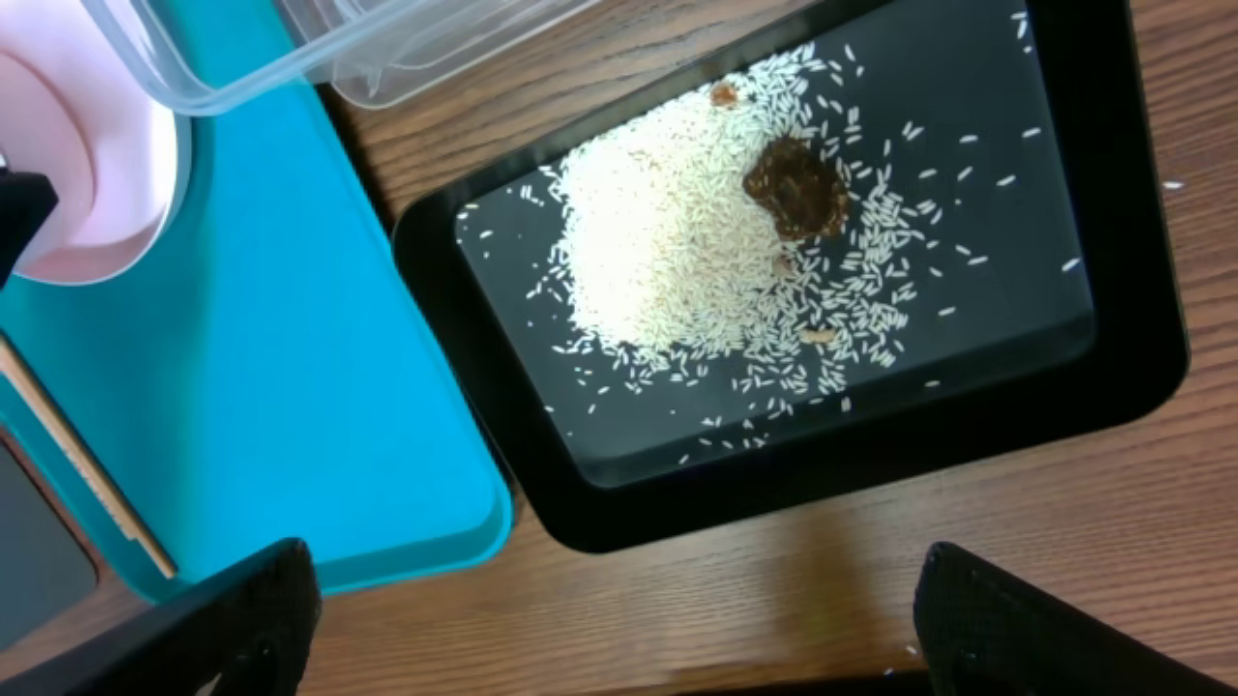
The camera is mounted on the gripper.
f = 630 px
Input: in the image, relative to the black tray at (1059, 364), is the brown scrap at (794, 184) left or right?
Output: Left.
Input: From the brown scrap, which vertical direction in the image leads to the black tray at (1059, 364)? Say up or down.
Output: Down.
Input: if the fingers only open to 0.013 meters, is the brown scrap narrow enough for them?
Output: Nope.
